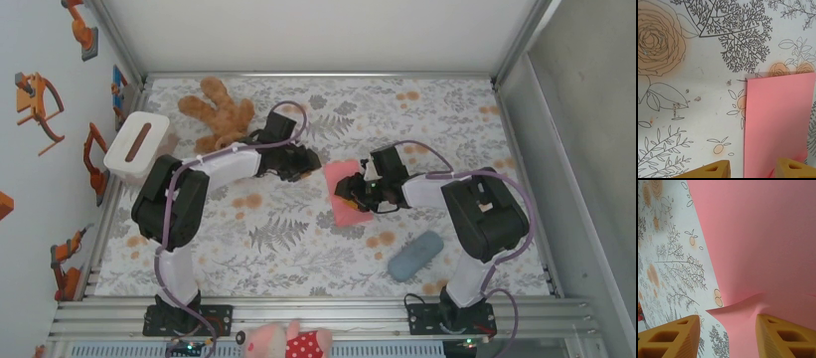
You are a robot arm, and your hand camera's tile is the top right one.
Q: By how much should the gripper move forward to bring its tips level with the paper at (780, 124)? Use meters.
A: ~0.084 m
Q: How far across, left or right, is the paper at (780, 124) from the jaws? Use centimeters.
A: 2.9 cm right
